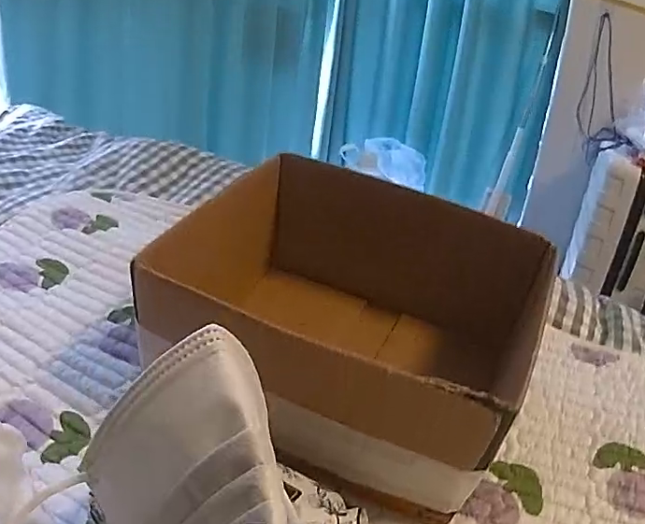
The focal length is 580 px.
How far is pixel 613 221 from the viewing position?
1.64 m

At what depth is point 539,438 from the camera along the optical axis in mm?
379

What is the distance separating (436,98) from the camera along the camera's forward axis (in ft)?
7.36

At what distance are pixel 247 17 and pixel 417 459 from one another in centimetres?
179.0

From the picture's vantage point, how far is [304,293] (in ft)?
1.55

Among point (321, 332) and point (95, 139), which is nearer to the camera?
point (321, 332)

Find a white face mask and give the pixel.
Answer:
(197, 439)

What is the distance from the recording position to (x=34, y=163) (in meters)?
0.67

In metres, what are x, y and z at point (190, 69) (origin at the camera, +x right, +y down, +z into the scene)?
(-0.376, -0.590, 1.633)

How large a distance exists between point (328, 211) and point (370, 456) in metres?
0.21

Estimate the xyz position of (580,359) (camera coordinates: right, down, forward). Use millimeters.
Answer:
(223, 74, 458)

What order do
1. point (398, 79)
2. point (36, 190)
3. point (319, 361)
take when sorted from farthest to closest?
point (398, 79) → point (36, 190) → point (319, 361)

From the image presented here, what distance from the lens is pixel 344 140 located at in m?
2.45

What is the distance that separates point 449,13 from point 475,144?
54.0 centimetres

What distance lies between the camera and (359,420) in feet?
0.93

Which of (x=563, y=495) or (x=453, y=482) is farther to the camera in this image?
(x=563, y=495)

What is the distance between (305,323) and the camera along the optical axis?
1.455 feet

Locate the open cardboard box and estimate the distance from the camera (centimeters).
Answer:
(351, 318), 45.4 centimeters

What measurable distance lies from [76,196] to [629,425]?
1.890 feet
